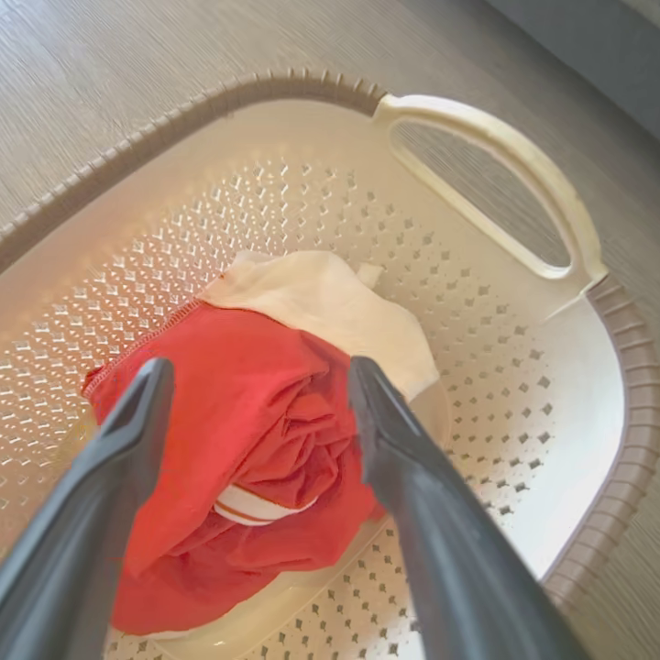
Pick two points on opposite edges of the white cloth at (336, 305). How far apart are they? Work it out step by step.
Actual span ≈ 12.6 cm
Opposite edges: (236, 257), (430, 351)
Span in pixels = √((430 − 236)² + (351 − 257)²) = 216 px
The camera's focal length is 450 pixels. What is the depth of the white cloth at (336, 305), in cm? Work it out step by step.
Distance = focal length × actual span / span in pixels = 450 × 12.6 / 216 = 26.2 cm
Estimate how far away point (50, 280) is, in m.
0.202
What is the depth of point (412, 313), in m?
0.259
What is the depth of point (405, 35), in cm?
41.7
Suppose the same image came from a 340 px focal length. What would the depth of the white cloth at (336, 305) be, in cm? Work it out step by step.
Distance = focal length × actual span / span in pixels = 340 × 12.6 / 216 = 19.8 cm
